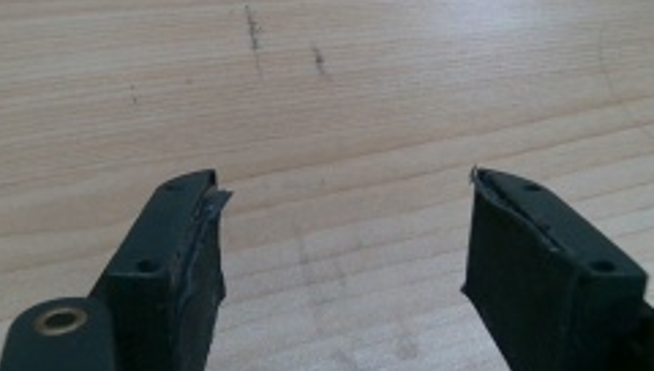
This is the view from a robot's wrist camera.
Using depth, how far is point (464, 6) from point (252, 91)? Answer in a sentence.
As the crow flies, point (464, 6) to point (252, 91) is 0.090 m.
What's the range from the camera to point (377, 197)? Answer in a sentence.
Point (377, 197) has a depth from the camera of 0.179 m.
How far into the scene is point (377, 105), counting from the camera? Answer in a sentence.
From the lens, point (377, 105) is about 0.198 m away.
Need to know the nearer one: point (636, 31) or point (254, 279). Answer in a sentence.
In the depth comparison of point (636, 31) and point (254, 279), the closer one is point (254, 279).
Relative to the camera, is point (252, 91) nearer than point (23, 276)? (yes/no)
no
